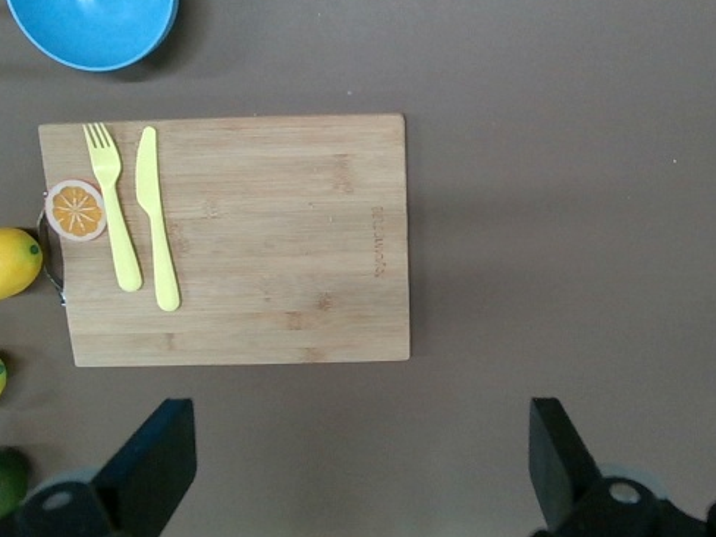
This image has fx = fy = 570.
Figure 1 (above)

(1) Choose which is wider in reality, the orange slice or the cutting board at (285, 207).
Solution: The cutting board
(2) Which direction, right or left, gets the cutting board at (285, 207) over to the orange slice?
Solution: Left
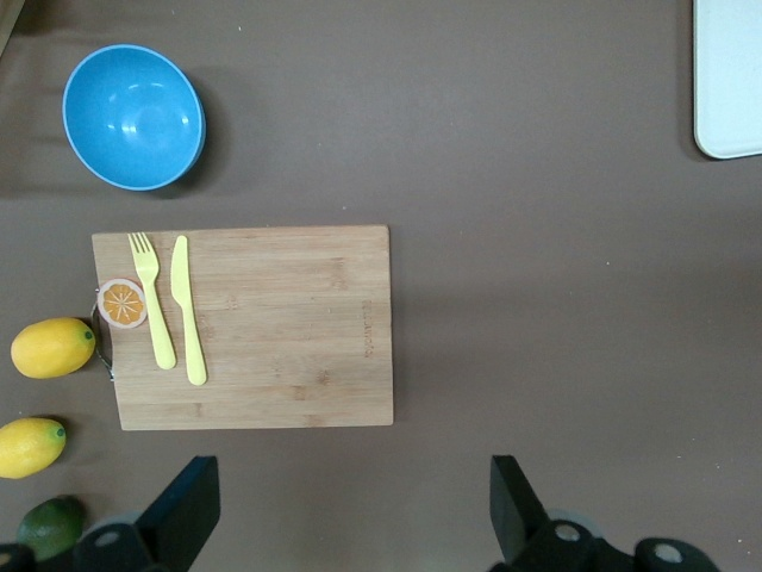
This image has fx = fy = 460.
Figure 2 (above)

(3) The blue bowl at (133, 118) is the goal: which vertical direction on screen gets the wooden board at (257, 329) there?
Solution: Up
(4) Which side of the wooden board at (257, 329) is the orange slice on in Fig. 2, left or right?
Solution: Left
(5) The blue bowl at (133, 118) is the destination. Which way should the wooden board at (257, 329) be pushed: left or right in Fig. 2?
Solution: Left
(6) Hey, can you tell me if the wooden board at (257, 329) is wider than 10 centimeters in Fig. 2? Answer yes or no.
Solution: Yes
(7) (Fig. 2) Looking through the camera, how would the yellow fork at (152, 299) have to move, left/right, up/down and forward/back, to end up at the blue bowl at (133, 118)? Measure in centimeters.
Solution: 0.5 centimeters left / 19.3 centimeters up / 3.4 centimeters back
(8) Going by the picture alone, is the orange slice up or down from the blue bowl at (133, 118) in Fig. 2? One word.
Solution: Down
